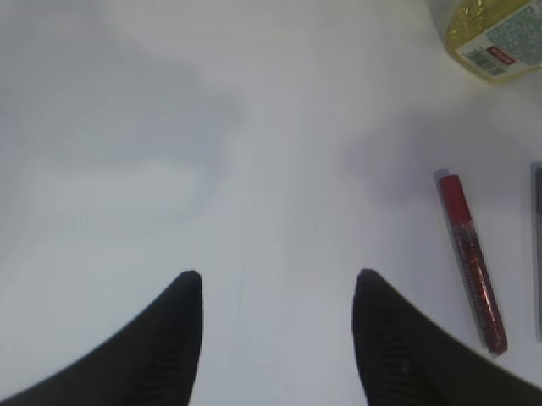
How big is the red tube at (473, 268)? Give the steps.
Real size ≈ 12.6 cm
Edges: (447, 176), (498, 354)
Apparent size = sqrt((498 - 447)^2 + (354 - 176)^2) = 185 px
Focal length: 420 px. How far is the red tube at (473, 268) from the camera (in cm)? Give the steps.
Depth = focal length * real size / apparent size = 420 * 12.6 / 185 = 28.6 cm
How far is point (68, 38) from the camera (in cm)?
26.9
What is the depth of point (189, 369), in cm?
10.4
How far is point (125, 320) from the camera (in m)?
0.272
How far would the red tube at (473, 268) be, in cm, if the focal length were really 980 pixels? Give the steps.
Depth = focal length * real size / apparent size = 980 * 12.6 / 185 = 66.7 cm
